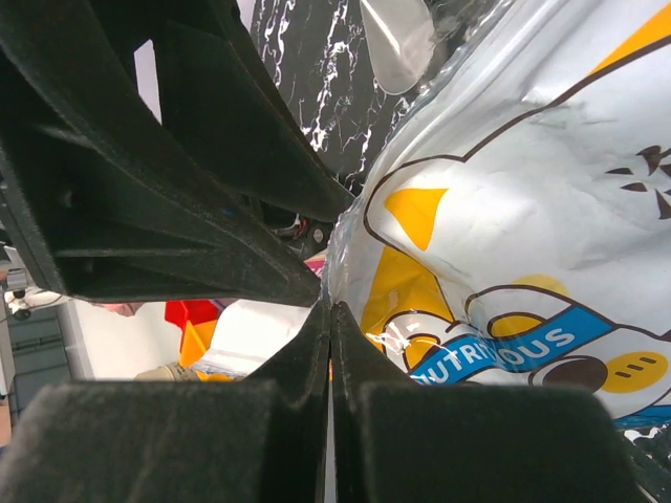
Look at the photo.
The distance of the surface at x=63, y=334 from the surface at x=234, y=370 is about 2839 millimeters.
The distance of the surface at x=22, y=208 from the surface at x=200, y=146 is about 70 millimeters.
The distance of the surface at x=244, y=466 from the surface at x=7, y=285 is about 1104 millimeters.
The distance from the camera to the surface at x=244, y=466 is 30 millimeters.
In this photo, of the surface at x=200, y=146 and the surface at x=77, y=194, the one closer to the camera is the surface at x=77, y=194.
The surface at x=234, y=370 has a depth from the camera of 203 millimeters.
